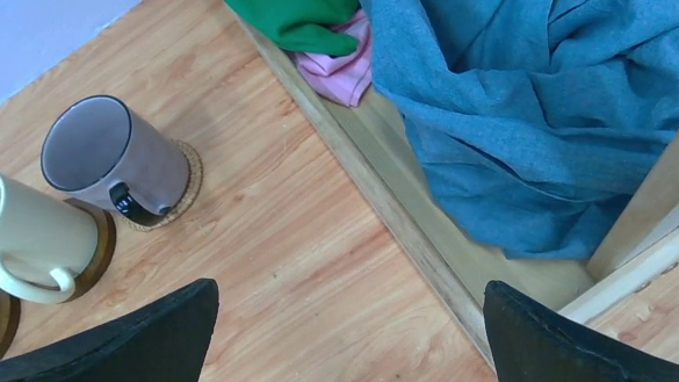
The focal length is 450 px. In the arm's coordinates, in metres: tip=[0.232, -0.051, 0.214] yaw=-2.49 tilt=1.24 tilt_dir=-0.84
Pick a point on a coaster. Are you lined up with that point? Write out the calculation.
Coaster: pixel (194, 161)
Going straight down, the gripper lands at: (427, 356)
Offset right in the picture ≈ -0.222 m
Offset up in the picture ≈ 0.192 m
Picture right, in the arm's axes = (cos(yaw), sin(yaw)) = (cos(-2.49), sin(-2.49)) = (-0.795, -0.606)
Picture up, in the arm's axes = (-sin(yaw), cos(yaw)) = (0.606, -0.795)
Move = offset right · picture right + offset up · picture up = -0.222 · (-0.795, -0.606) + 0.192 · (0.606, -0.795) = (0.293, -0.018) m
Goal = tip + move = (0.232, -0.051) + (0.293, -0.018) = (0.525, -0.069) m
Distance to move = √(0.293² + (-0.018)²) = 0.294 m
Lined up (within 0.02 m)? 0.294 ≥ 0.02, so no
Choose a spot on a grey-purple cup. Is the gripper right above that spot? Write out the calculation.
Grey-purple cup: pixel (105, 156)
Going straight down, the gripper lands at: (427, 356)
Offset right in the picture ≈ -0.260 m
Offset up in the picture ≈ 0.166 m
Picture right, in the arm's axes = (cos(yaw), sin(yaw)) = (cos(-2.49), sin(-2.49)) = (-0.795, -0.606)
Picture up, in the arm's axes = (-sin(yaw), cos(yaw)) = (0.606, -0.795)
Move = offset right · picture right + offset up · picture up = -0.260 · (-0.795, -0.606) + 0.166 · (0.606, -0.795) = (0.307, 0.026) m
Goal = tip + move = (0.232, -0.051) + (0.307, 0.026) = (0.539, -0.025) m
Distance to move = √(0.307² + 0.026²) = 0.308 m
Lined up (within 0.02 m)? 0.308 ≥ 0.02, so no
